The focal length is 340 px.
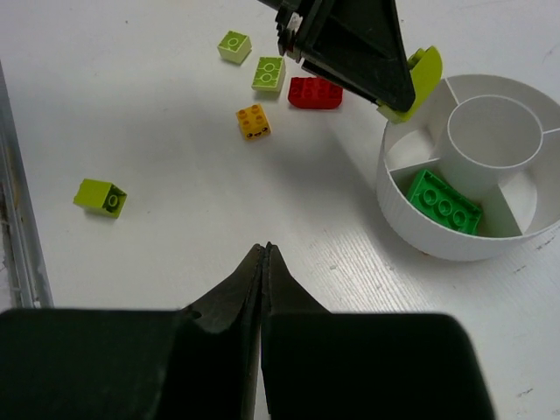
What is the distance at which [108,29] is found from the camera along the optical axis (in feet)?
1.736

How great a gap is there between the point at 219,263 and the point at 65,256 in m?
0.188

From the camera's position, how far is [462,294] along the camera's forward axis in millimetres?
314

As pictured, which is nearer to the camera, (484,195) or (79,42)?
(484,195)

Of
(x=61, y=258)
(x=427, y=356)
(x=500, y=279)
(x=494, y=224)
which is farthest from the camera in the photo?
(x=61, y=258)

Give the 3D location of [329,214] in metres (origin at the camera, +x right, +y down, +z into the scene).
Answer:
(0.052, 0.000, 0.362)

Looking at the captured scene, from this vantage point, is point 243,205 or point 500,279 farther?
point 243,205

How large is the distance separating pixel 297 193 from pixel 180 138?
6.63 inches

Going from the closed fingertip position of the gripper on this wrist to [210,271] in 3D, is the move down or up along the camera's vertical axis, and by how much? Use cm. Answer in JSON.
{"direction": "down", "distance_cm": 4.3}

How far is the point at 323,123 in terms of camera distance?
405 mm

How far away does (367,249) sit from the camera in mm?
342

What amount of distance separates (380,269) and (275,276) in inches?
9.88

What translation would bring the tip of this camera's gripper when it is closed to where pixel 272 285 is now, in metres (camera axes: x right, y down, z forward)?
(0.004, 0.003, -0.052)

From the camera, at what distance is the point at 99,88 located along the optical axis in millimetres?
484

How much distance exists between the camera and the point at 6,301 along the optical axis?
14.88 inches

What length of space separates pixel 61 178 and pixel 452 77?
18.05 inches

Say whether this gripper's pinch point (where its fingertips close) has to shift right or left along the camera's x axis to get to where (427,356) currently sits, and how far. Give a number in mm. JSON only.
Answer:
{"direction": "right", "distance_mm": 20}

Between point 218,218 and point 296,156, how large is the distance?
0.113 meters

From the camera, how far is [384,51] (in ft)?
0.696

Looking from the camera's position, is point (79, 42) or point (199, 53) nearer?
point (199, 53)

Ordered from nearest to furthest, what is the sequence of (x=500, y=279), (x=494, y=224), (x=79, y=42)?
1. (x=494, y=224)
2. (x=500, y=279)
3. (x=79, y=42)

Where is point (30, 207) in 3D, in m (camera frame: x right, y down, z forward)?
(-0.316, -0.009, 0.428)

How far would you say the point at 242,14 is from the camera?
494 millimetres

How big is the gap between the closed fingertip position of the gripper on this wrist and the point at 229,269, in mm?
216

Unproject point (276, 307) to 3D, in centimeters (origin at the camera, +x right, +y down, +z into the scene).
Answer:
(-0.1, 2.2, 8.1)

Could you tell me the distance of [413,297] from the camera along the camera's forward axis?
0.319 meters

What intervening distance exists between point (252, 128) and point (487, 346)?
0.319m
